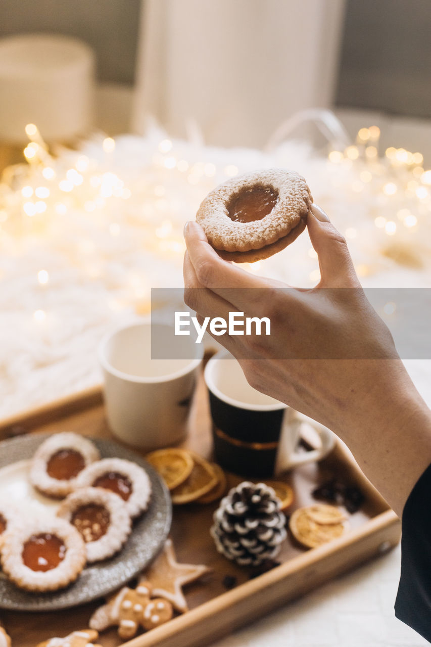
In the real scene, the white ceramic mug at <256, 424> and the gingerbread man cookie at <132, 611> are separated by 0.172 m, point to point.
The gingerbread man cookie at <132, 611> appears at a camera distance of 0.617 m.
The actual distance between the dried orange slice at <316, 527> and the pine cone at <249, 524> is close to 0.062 m.
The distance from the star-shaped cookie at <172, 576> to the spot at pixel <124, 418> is 0.153 m.
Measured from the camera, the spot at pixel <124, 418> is 0.756 m away.
